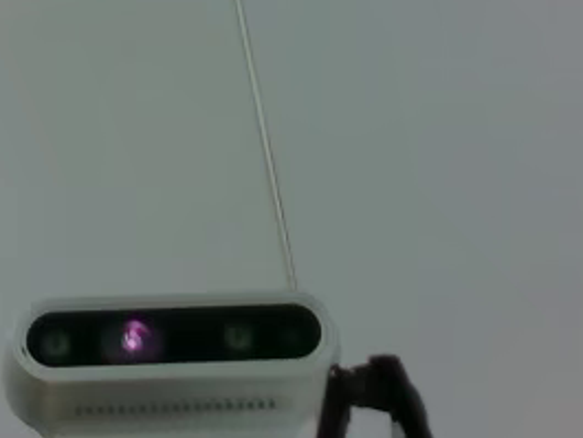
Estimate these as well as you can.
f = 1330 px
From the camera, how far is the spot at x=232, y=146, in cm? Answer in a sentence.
The estimated depth of the spot at x=232, y=146 from the camera is 80.1 cm.
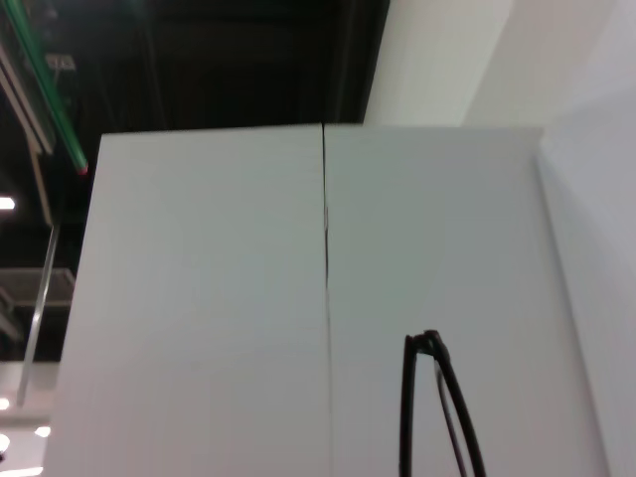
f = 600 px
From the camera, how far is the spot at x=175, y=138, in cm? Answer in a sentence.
The estimated depth of the spot at x=175, y=138 from the camera is 112.2 cm.
